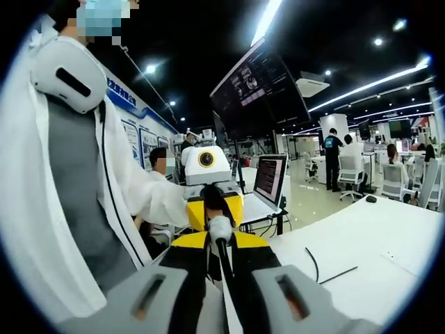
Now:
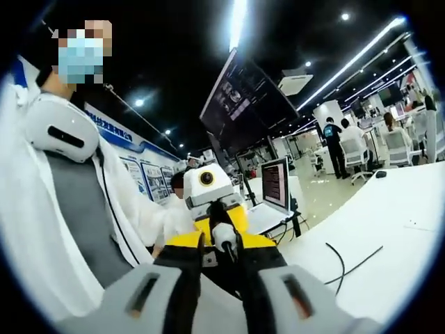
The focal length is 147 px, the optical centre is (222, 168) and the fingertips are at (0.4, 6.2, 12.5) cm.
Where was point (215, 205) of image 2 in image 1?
[209, 189]
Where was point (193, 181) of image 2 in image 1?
[192, 159]
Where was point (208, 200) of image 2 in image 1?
[204, 181]
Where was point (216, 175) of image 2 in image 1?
[217, 158]
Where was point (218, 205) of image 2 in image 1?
[214, 190]
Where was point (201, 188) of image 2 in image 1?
[199, 168]
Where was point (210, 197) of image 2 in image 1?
[206, 179]
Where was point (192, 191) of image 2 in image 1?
[189, 168]
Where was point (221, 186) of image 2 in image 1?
[220, 170]
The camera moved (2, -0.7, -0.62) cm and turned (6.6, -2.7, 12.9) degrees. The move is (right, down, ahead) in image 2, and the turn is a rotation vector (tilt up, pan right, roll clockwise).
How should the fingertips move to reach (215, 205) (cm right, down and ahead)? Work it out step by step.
Match in image 1: (209, 189)
Lens distortion: small
Without the rotation = (209, 189) rotated by (-6.6, 2.7, -12.9) degrees = (223, 208)
Parallax in x = 223 - 215 = 8 px, too small to triangulate
Depth by eye: about 24.1 cm
Right of the camera: about -1.2 cm
Down from the camera: about 6.3 cm
Offset = (right, down, depth) - fingertips = (-1.2, 6.3, 24.1) - (0.4, 6.2, 12.5) = (-1.6, 0.1, 11.6) cm
Between the fingers? no
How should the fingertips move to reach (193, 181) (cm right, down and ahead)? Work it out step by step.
Match in image 1: (192, 159)
Lens distortion: small
Without the rotation = (192, 159) rotated by (-6.6, 2.7, -12.9) degrees = (200, 182)
Parallax in x = 200 - 193 = 7 px, too small to triangulate
Depth by eye: about 25.3 cm
Right of the camera = (x - centre x) * depth / focal length = (193 - 222) * 25.3 / 147 = -5.0 cm
Down from the camera = (y - centre y) * depth / focal length = (181 - 168) * 25.3 / 147 = 2.2 cm
Offset = (right, down, depth) - fingertips = (-5.0, 2.2, 25.3) - (0.4, 6.2, 12.5) = (-5.4, -4.0, 12.8) cm
Between the fingers? no
